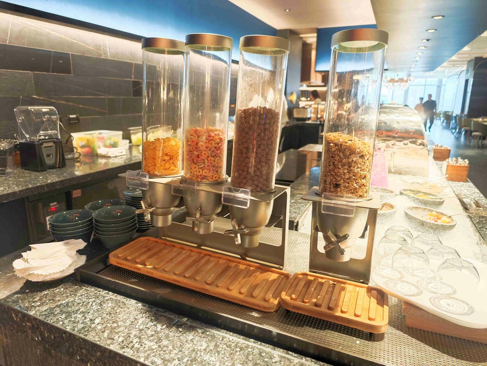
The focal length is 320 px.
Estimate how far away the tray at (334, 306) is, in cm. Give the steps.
Endpoints: (283, 288), (388, 317)
True size: about 26.7 cm
Size in the image = sqrt((388 - 283)^2 + (317 - 288)^2) = 109 px
Depth = focal length * true size / size in the image = 320 * 26.7 / 109 = 78.4 cm
